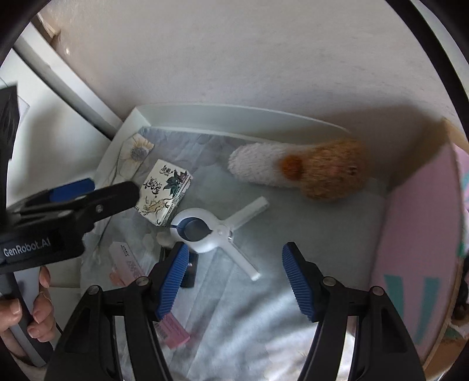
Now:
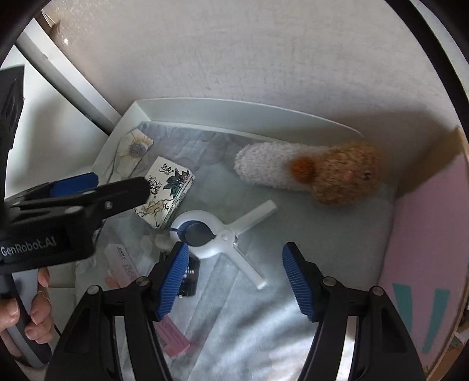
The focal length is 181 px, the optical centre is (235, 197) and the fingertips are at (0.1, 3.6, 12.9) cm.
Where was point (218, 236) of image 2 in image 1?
[214, 231]
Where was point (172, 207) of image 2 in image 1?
[172, 205]
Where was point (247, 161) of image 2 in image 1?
[239, 161]
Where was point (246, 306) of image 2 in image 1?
[242, 297]
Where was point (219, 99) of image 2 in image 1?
[213, 104]
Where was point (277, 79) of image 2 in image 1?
[266, 83]
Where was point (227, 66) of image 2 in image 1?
[219, 73]
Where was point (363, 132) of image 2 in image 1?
[349, 129]
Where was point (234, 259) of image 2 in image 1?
[230, 253]
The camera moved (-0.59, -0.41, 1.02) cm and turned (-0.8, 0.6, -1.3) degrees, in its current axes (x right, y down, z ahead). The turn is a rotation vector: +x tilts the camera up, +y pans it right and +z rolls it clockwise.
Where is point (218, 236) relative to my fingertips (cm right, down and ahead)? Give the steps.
Same point in image 1: (214, 231)
Lens distortion: small
Without the rotation = (214, 231) rotated by (0.8, -0.6, 1.3) degrees = (211, 228)
Disparity in y = 228 - 236 = -8 px, too small to triangulate
Depth by eye ≈ 12.6 cm
Right of the camera = (x - centre x) × depth / focal length = (218 - 235) × 12.6 / 181 = -1.2 cm
Down from the camera = (y - centre y) × depth / focal length = (236 - 197) × 12.6 / 181 = 2.7 cm
Offset = (right, down, depth) - fingertips = (-1.2, 2.7, 12.6) - (0.1, 3.6, 12.9) = (-1.3, -0.9, -0.3) cm
Between the fingers? yes
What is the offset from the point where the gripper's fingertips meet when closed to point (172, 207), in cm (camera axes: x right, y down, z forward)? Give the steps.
Same point in image 1: (172, 205)
Lens distortion: small
Without the rotation = (172, 205) rotated by (0.8, -0.6, 1.3) degrees = (170, 201)
Disparity in y = 201 - 207 = -6 px, too small to triangulate
Depth by eye ≈ 14.7 cm
Right of the camera ≈ -5.4 cm
Down from the camera ≈ 0.8 cm
Offset = (right, down, depth) - fingertips = (-5.4, 0.8, 14.7) - (0.1, 3.6, 12.9) = (-5.5, -2.8, 1.8) cm
Between the fingers? no
